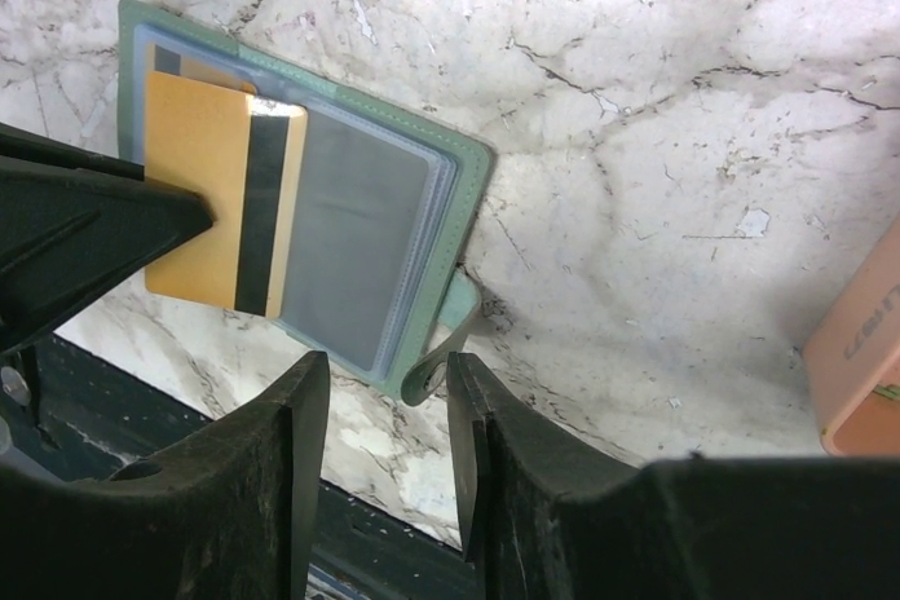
Which direction, right or left from the camera's perspective, does the strap located at column 458, row 309 travel if someone pushes it directly away from the tan credit card located at column 223, row 133?
A: right
B: left
-> A
If a vertical line swept across the image from left to right, which would it hit last: the tan credit card located at column 223, row 133 or the strap located at column 458, row 309?
A: the strap
B: the tan credit card
-> A
